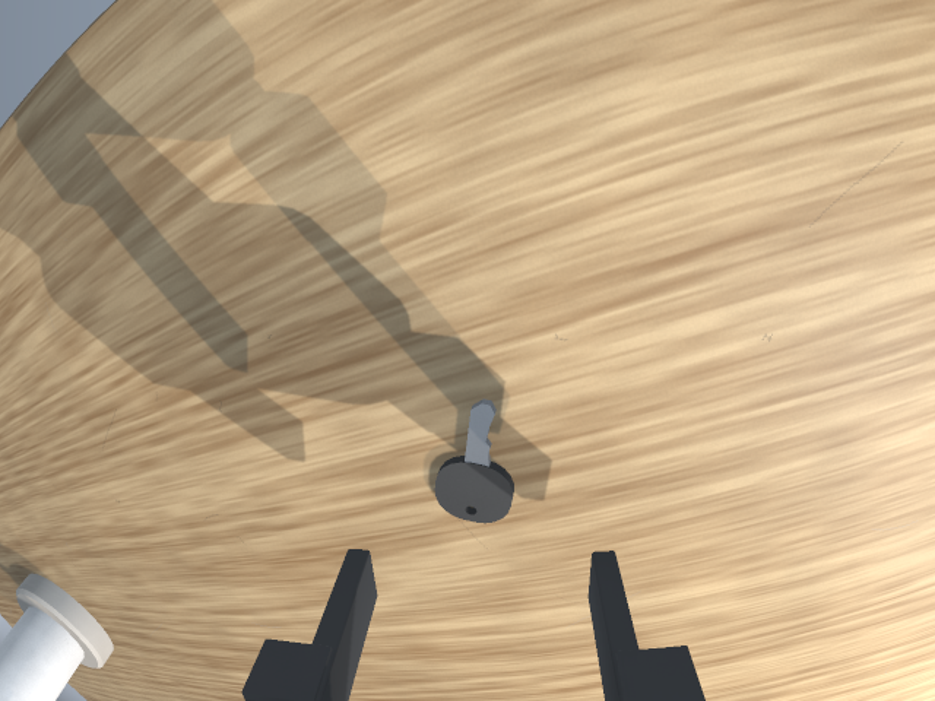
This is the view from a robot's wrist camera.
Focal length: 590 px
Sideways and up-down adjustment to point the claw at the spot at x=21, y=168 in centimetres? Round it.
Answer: left: 18 centimetres, up: 13 centimetres
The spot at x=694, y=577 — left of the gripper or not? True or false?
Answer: false
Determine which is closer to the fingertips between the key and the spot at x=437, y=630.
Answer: the key
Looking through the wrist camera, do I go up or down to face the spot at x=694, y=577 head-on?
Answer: down
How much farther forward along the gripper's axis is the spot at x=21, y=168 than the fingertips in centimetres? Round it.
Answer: 4 centimetres
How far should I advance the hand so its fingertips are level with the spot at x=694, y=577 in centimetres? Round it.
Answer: 3 centimetres
